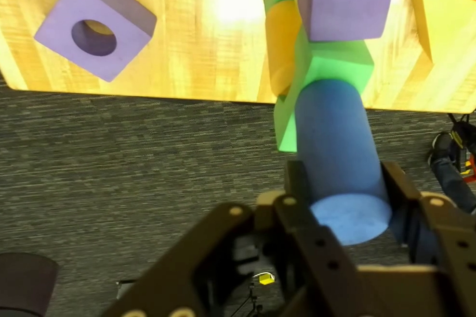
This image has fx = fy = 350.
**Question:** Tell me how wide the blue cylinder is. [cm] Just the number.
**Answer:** 3.4

